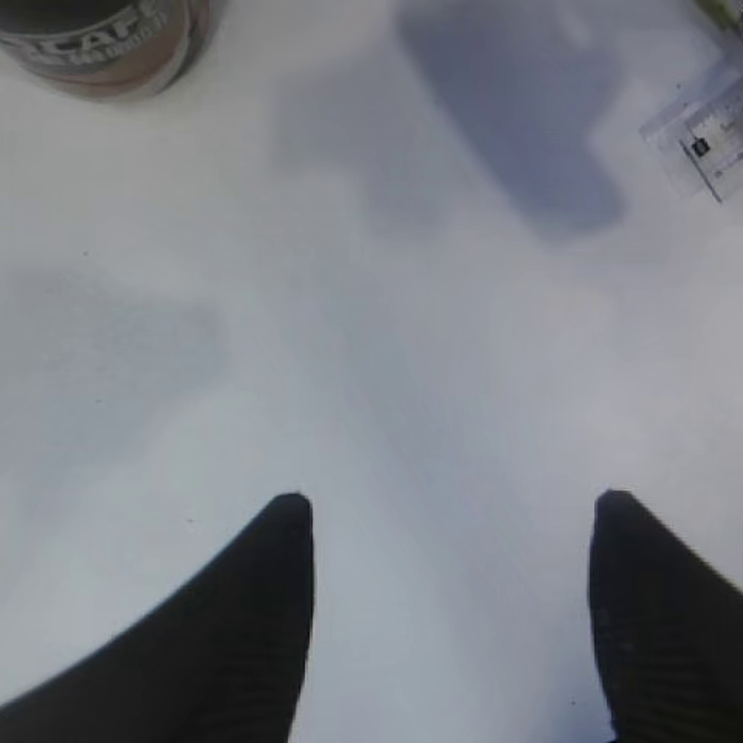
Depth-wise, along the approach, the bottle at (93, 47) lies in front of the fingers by 10 cm.
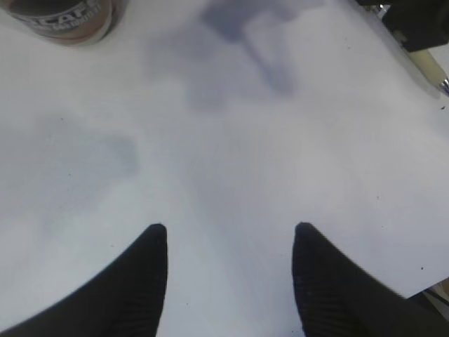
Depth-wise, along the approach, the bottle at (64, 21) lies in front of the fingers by 8 cm.
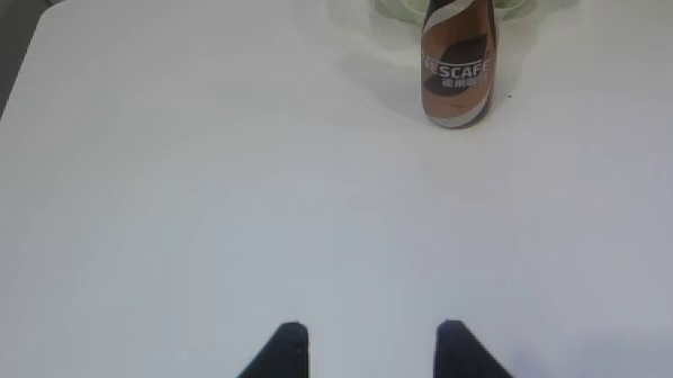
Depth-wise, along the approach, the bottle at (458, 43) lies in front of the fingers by 31 cm.
